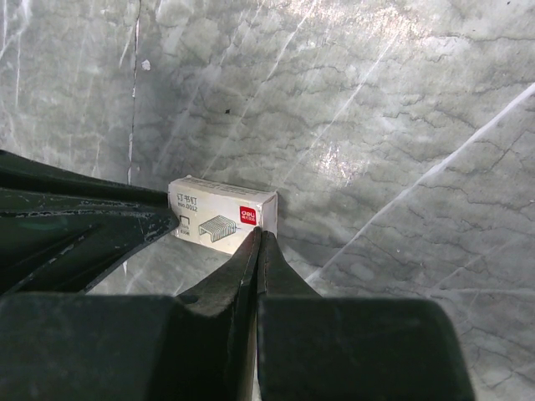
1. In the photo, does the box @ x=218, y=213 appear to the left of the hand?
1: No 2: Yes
2
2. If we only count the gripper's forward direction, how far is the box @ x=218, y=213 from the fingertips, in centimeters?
1.2cm
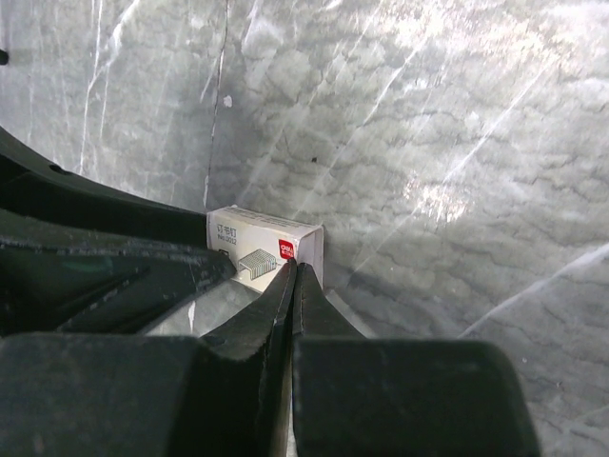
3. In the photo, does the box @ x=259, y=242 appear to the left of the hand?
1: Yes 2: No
1
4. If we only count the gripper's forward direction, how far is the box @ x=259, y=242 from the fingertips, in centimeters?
1.3cm
